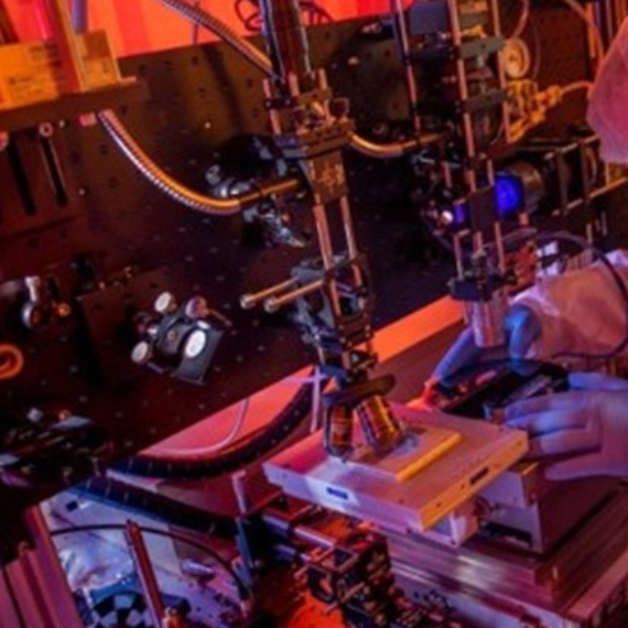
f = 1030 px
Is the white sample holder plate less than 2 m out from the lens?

yes

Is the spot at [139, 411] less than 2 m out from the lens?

yes

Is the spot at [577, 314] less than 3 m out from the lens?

yes

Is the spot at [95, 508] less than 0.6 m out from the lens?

no

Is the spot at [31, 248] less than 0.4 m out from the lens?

no

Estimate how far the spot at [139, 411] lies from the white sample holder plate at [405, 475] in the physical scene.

0.281 m

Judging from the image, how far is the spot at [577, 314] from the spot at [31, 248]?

0.771 m

